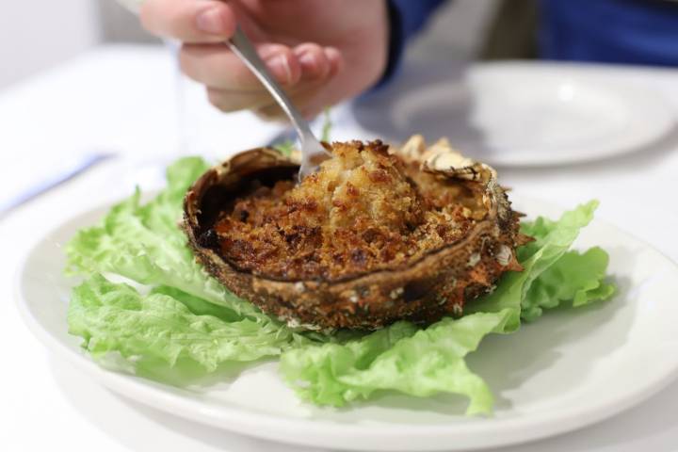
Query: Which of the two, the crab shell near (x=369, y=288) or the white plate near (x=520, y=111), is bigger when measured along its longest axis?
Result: white plate
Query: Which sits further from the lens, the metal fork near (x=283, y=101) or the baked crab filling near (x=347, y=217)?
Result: metal fork
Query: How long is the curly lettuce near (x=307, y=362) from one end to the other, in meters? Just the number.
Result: 0.206
